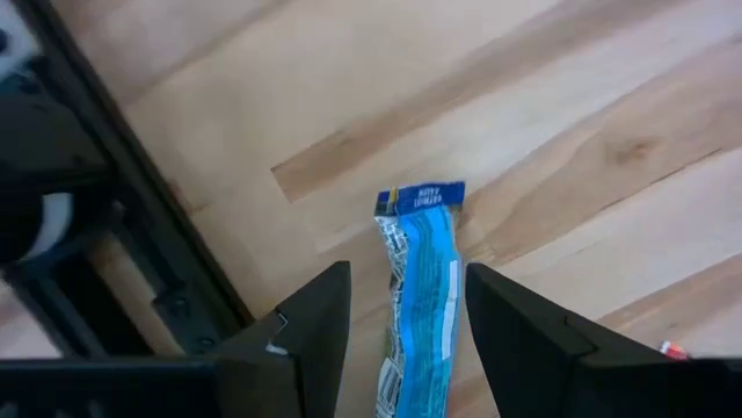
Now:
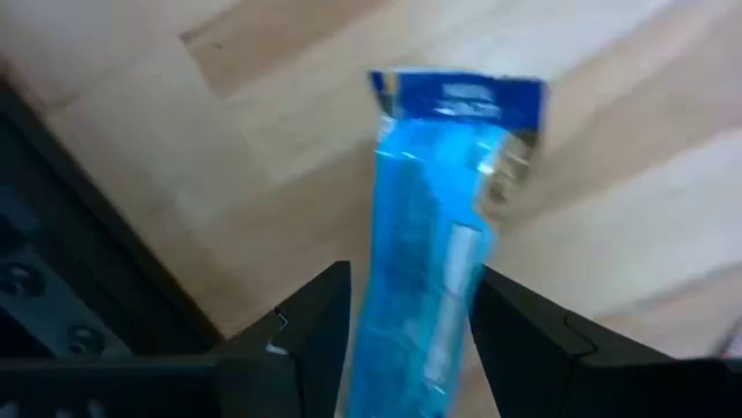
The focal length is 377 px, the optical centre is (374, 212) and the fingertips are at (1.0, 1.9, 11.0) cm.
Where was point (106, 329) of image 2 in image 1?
[219, 340]
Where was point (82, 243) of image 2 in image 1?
[210, 286]
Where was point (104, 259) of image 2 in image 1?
[220, 297]
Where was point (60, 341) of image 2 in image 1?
[191, 346]
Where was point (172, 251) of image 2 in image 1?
[251, 293]
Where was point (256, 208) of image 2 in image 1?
[308, 267]
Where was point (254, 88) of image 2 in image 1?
[309, 196]
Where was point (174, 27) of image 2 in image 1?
[267, 163]
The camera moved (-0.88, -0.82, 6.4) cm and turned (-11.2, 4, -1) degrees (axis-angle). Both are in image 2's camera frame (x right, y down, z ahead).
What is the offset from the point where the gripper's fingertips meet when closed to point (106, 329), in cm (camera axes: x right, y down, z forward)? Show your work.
Same point in image 1: (219, 340)
Lens distortion: small
With the camera's turn undone = (219, 340) rotated by (11.2, -4, 1) degrees = (194, 262)
Disparity in x = 194 − 106 = 88 px
Pixels from centre = 194 − 374 = -180 px
Depth = (focal length × move right − pixels from centre × move ahead) / disparity = (377 × (-0.88) − (-180) × 6.4) / 88 = (-331.76 − (-1152)) / 88 = 820.24 / 88 = 9.3 cm
Right of the camera = (x − centre x) × depth / focal length = (106 − 374) × 9.3 / 377 = -6.6 cm
Down from the camera = (y − centre y) × depth / focal length = (329 − 212) × 9.3 / 377 = 2.9 cm
Offset = (right, down, depth) − fingertips = (-6.6, 2.9, 9.3) − (1.0, 1.9, 11.0) = (-7.6, 1.0, -1.7) cm
Would closing now pinch that exact spot? no
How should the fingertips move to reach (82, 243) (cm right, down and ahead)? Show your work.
Same point in image 1: (210, 286)
Lens distortion: small
With the camera's turn undone = (210, 286) rotated by (11.2, -4, 1) degrees = (180, 209)
Disparity in x = 180 − 82 = 98 px
Pixels from centre = 180 − 374 = -194 px
Depth = (focal length × move right − pixels from centre × move ahead) / disparity = (377 × (-0.88) − (-194) × 6.4) / 98 = (-331.76 − (-1241.6)) / 98 = 909.84 / 98 = 9.3 cm
Right of the camera = (x − centre x) × depth / focal length = (82 − 374) × 9.3 / 377 = -7.2 cm
Down from the camera = (y − centre y) × depth / focal length = (243 − 212) × 9.3 / 377 = 0.8 cm
Offset = (right, down, depth) − fingertips = (-7.2, 0.8, 9.3) − (1.0, 1.9, 11.0) = (-8.2, -1.1, -1.7) cm
Would closing now pinch that exact spot? no
